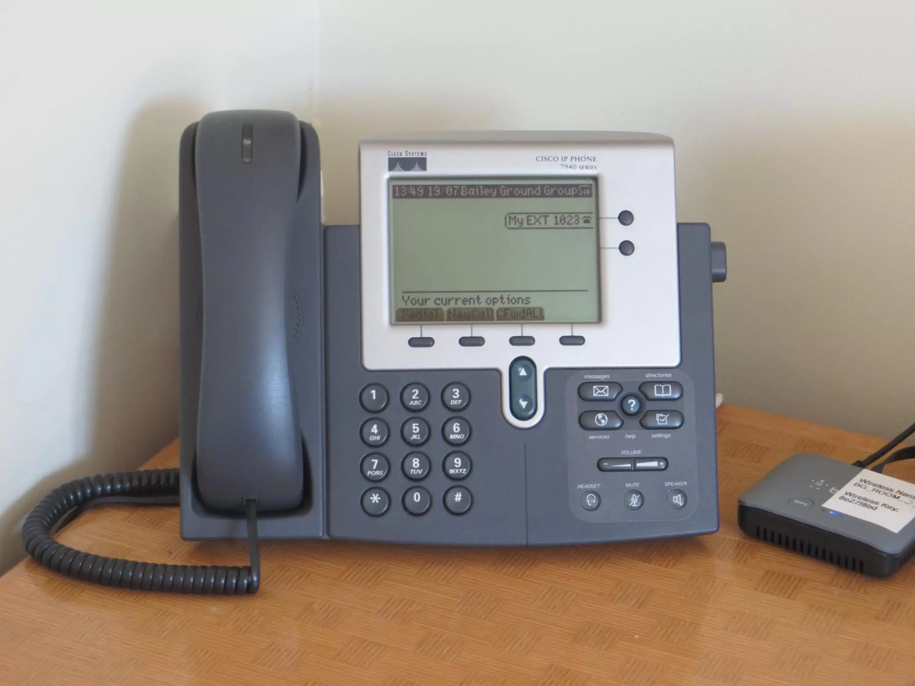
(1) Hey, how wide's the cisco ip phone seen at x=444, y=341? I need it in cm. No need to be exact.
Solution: about 26 cm
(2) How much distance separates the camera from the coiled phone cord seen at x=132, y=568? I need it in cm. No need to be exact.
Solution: about 68 cm
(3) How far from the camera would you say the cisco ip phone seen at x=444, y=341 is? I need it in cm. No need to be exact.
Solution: about 73 cm
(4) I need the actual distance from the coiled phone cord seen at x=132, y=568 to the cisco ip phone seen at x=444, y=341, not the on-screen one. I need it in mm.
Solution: about 184 mm
